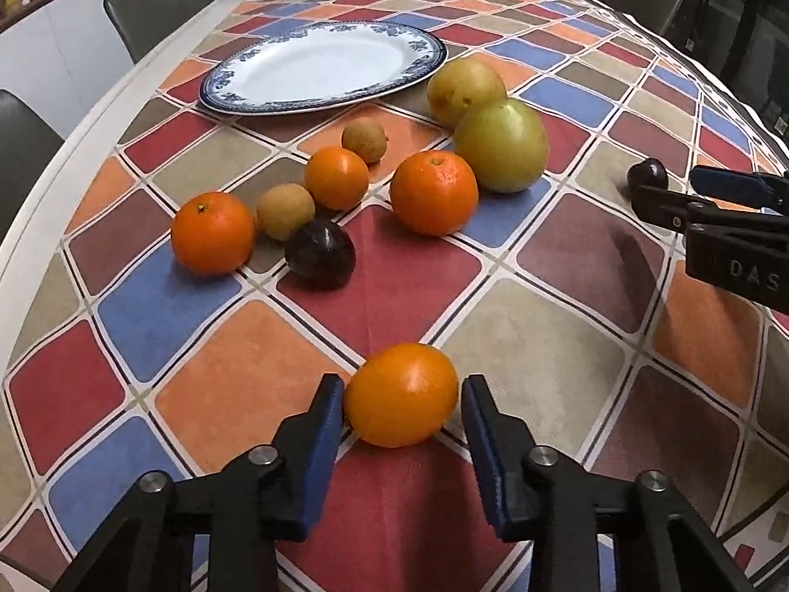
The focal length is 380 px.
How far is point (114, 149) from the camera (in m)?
0.248
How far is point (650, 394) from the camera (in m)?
0.130
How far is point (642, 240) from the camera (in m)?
0.177
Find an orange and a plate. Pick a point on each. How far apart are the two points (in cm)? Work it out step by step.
Orange: pixel (401, 397), depth ≈ 10.8 cm
Plate: pixel (322, 65), depth ≈ 29.4 cm
Gap across the image ≈ 24.3 cm
Depth gap = 29.4 - 10.8 = 18.6 cm
Total distance = √(gap across the image² + depth gap²) = √(24.3² + 18.6²) = 30.6 cm
